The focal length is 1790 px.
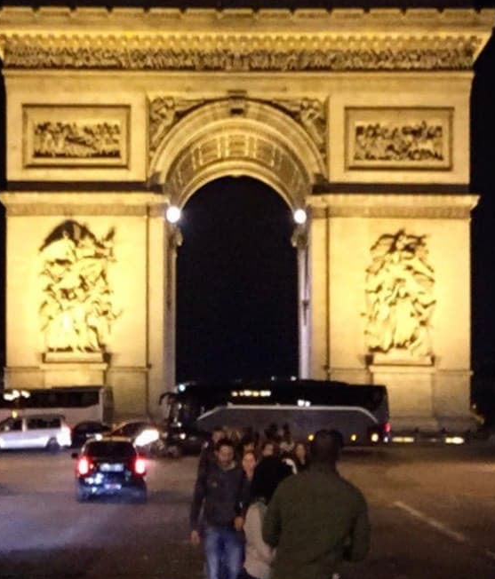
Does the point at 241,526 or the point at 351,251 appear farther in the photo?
the point at 351,251

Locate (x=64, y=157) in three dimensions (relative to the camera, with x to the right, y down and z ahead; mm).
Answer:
(-5487, -3955, 53492)

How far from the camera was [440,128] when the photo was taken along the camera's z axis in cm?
5385

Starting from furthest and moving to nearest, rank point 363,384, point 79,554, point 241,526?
point 363,384 > point 79,554 > point 241,526

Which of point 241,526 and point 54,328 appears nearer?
point 241,526

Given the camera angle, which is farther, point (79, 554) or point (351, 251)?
point (351, 251)

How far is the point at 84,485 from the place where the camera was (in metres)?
31.6

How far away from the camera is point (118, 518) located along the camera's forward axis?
28.2m

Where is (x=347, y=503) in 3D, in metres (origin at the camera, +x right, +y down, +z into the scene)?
(0.52, 1.11, 9.22)

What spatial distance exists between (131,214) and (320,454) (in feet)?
146

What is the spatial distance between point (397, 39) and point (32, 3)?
10.9 meters

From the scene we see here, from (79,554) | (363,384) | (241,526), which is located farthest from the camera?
(363,384)

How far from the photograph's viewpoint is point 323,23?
5295cm

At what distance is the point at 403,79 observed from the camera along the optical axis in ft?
176

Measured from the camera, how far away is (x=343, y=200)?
53.4 meters

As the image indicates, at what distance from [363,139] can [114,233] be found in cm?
803

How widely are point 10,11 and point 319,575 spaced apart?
148 feet

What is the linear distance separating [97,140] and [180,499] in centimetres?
2263

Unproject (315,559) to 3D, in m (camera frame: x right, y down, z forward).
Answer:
(0.35, 1.38, 9.14)

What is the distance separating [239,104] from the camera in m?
53.6

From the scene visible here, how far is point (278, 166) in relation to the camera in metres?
58.9

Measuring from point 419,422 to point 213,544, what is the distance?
3982 centimetres

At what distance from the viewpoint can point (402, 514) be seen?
94.8ft
